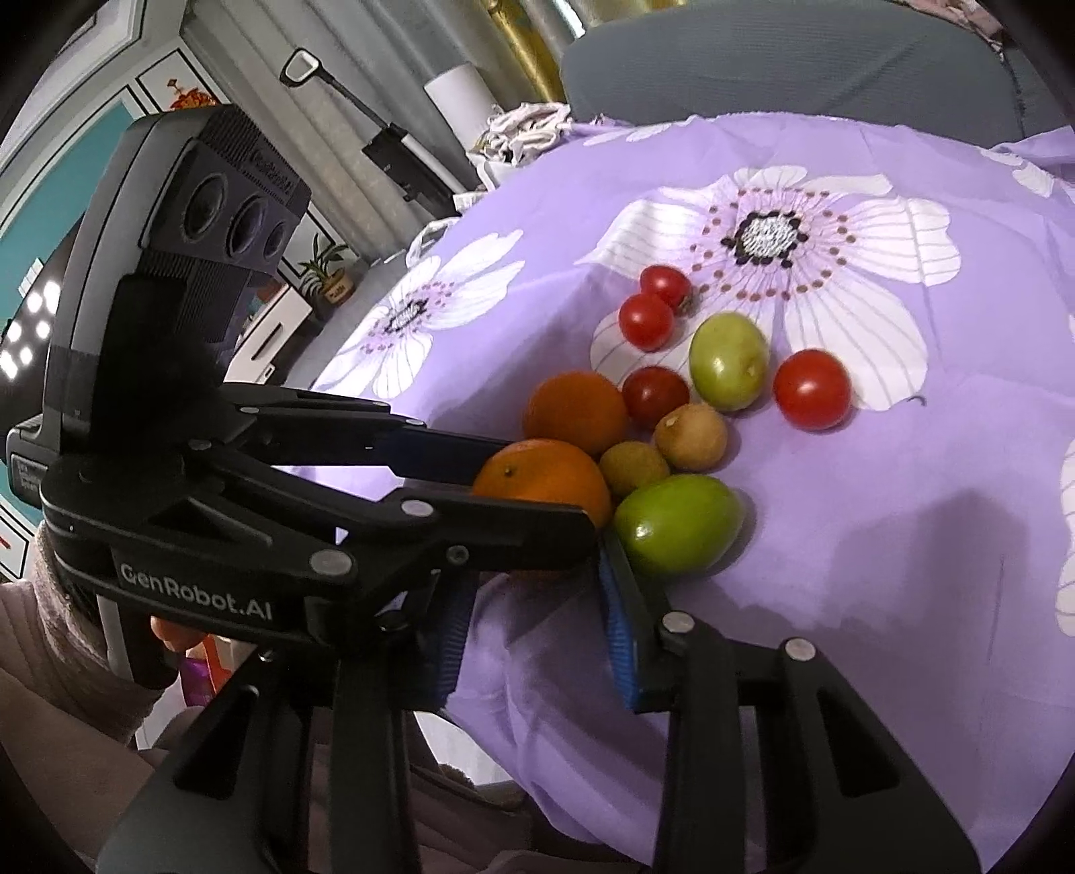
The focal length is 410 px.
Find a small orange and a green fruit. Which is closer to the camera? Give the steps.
Small orange: at (550, 471), depth ≈ 12.0 cm
Green fruit: at (729, 350), depth ≈ 14.3 cm
Compare the depths: 12.0 < 14.3
Closer to the camera: small orange
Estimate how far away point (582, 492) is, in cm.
12.0
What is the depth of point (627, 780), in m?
0.090
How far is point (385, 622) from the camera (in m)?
0.071
